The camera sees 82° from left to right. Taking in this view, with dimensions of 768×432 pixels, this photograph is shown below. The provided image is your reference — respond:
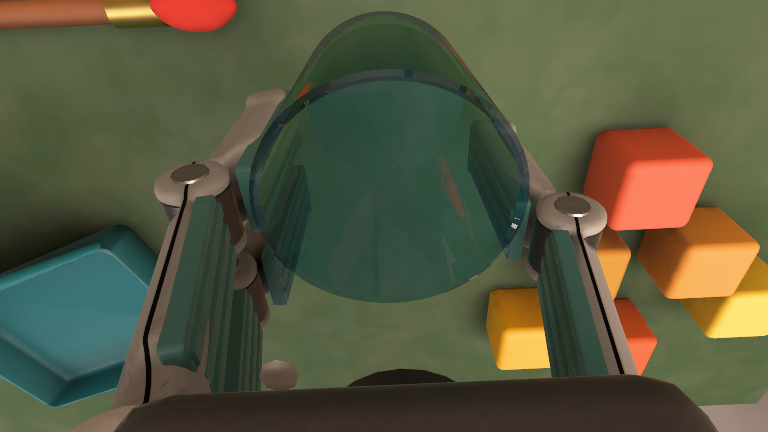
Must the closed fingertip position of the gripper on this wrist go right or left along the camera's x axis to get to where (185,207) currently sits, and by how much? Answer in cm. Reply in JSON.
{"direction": "left", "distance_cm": 3.9}

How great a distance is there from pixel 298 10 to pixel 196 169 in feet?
0.65

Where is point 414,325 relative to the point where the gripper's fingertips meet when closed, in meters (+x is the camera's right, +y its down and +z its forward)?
(0.028, 0.118, 0.291)

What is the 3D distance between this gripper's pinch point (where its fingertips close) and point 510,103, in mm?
193

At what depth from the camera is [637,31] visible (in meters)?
0.27

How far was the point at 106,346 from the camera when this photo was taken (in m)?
0.43

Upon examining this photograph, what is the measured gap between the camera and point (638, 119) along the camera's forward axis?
0.30 metres

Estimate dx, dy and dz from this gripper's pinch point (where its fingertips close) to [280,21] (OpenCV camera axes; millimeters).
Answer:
(-63, -103, 128)

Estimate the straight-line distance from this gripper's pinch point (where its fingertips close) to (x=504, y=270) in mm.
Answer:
278

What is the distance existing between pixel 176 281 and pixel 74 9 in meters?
0.25

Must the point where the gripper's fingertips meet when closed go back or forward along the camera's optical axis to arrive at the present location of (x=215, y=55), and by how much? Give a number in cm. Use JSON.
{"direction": "forward", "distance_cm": 13.9}

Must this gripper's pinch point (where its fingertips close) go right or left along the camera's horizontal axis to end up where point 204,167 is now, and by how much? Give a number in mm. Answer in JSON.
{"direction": "left", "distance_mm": 39}

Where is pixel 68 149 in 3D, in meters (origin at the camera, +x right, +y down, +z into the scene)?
(-0.220, -0.046, 0.306)

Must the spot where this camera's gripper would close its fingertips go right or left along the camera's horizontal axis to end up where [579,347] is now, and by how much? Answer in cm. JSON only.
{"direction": "right", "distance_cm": 3.0}

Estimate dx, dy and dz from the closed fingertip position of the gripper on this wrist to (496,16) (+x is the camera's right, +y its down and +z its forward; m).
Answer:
(0.066, -0.107, 0.130)

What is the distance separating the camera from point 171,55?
27.1 centimetres

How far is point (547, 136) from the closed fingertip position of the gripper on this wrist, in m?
0.21

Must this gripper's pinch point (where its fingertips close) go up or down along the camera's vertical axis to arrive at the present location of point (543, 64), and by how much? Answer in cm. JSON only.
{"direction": "up", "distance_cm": 8.4}

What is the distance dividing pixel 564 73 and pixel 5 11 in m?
0.33

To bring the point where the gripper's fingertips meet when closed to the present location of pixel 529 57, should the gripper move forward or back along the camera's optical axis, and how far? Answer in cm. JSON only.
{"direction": "forward", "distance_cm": 14.4}
